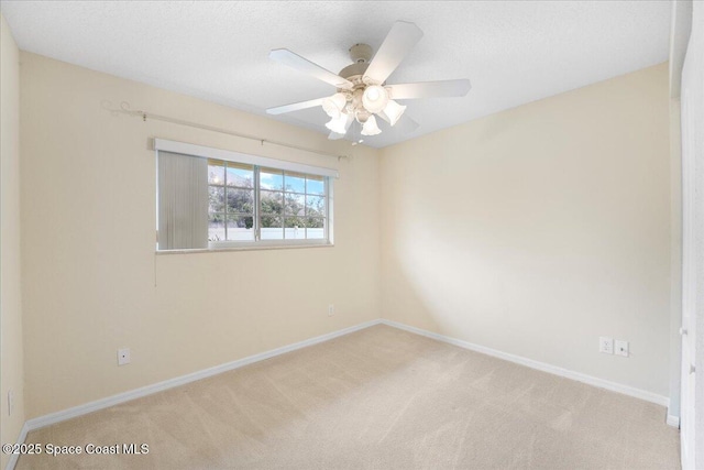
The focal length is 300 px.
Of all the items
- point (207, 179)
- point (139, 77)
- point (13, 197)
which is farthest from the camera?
point (207, 179)

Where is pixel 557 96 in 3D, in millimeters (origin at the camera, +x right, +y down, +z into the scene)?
(1725, -1165, 2533)

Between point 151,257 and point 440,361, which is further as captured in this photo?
point 440,361

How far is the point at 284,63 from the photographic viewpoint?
142cm

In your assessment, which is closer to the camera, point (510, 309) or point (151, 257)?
point (151, 257)

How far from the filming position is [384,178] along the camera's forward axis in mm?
4055

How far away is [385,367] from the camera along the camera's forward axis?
2.77 meters

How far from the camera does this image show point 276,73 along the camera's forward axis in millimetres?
2168

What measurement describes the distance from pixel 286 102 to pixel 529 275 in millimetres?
2669

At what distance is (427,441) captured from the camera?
69.8 inches

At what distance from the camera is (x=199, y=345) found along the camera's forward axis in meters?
2.56

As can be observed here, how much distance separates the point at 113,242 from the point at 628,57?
377 centimetres

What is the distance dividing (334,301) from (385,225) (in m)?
1.23

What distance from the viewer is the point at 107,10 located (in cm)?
157

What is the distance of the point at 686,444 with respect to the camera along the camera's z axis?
4.54 feet

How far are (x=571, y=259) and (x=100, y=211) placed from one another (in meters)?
3.62

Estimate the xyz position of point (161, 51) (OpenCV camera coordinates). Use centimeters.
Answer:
(-121, -116, 191)

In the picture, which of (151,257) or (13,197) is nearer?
(13,197)

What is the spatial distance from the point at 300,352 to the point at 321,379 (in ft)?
2.03

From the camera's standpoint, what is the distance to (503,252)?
2902 mm

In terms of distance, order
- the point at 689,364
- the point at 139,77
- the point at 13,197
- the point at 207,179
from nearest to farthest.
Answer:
the point at 689,364
the point at 13,197
the point at 139,77
the point at 207,179

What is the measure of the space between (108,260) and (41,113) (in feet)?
3.33

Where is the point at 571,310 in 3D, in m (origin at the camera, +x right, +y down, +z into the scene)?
(1.81, 0.63, 2.49)
